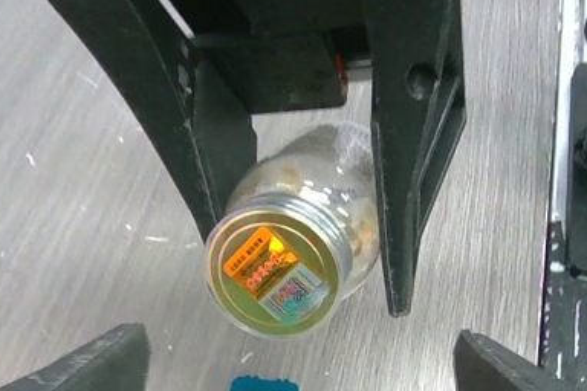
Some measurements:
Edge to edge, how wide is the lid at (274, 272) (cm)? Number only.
3.8

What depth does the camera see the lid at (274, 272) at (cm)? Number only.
15.9

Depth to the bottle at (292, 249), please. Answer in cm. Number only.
15.6

